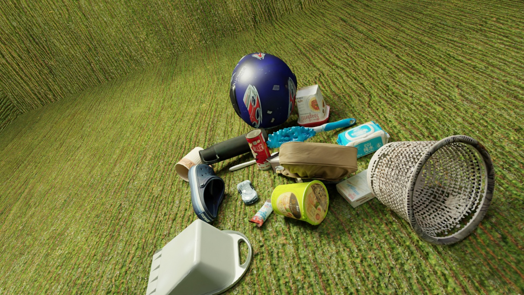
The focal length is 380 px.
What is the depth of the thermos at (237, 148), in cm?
131.0
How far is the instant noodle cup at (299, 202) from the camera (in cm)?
98.1
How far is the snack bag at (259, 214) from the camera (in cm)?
104.1
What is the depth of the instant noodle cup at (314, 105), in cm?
136.4
